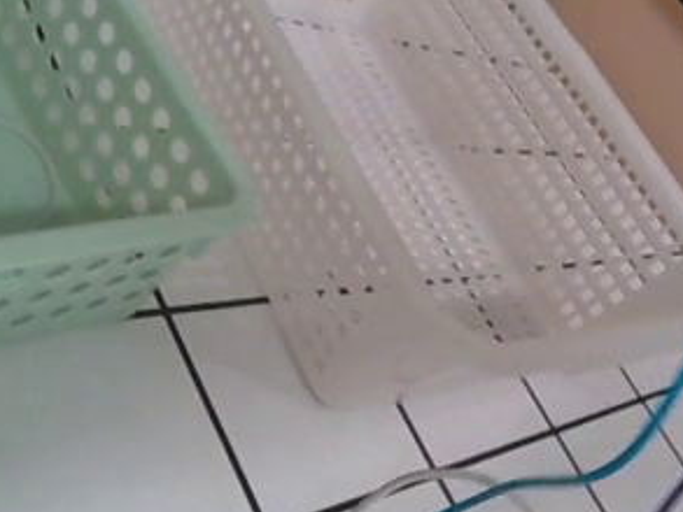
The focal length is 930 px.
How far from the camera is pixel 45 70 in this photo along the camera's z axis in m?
0.385

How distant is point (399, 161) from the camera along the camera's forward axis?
0.556 meters

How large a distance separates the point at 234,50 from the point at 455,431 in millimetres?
204

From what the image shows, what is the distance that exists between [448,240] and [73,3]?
252mm

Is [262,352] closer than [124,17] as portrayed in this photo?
No

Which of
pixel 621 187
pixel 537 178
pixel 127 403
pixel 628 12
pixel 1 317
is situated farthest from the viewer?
pixel 628 12

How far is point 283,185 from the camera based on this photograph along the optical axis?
0.381 meters

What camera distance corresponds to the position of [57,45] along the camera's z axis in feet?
1.241

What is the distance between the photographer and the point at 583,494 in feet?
1.532

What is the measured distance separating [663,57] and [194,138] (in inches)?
23.11

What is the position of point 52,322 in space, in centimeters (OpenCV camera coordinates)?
(-10.1, 2.3, 33.0)

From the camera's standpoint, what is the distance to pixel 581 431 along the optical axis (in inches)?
19.65

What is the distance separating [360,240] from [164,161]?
0.258 ft

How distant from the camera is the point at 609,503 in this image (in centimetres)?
47.4

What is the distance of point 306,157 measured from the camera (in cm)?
35.9

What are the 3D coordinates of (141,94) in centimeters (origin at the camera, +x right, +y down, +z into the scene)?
(-7.5, -6.1, 35.0)

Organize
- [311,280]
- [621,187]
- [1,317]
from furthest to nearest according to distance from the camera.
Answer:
[621,187]
[311,280]
[1,317]

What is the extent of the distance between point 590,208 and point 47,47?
31.1 cm

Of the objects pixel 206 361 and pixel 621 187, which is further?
pixel 621 187

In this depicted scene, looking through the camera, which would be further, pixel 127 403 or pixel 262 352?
pixel 262 352

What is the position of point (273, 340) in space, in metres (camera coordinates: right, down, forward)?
(-0.029, 0.037, 0.408)

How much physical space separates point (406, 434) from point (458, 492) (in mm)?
35

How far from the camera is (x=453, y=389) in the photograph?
458 millimetres
